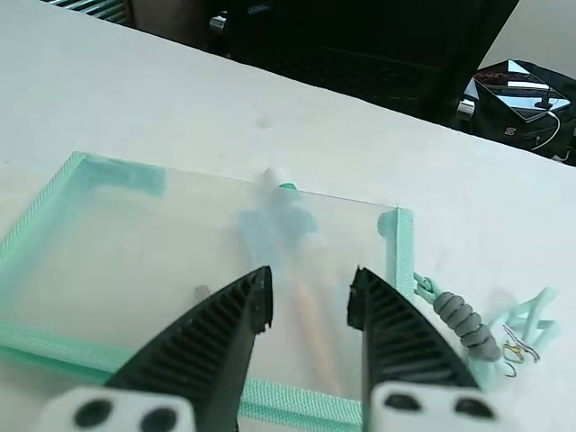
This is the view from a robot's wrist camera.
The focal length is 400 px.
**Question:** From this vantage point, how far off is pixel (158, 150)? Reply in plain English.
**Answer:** It's roughly 0.326 meters from the lens.

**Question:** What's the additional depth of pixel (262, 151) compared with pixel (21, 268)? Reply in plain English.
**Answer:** Around 0.128 meters, I think.

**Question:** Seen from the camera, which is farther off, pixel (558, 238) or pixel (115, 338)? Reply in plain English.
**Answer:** Pixel (558, 238) sits farther back.

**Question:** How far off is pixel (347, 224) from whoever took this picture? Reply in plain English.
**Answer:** The depth is 0.308 meters.

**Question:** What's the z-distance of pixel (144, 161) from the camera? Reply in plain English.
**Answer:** It's about 0.313 meters away.

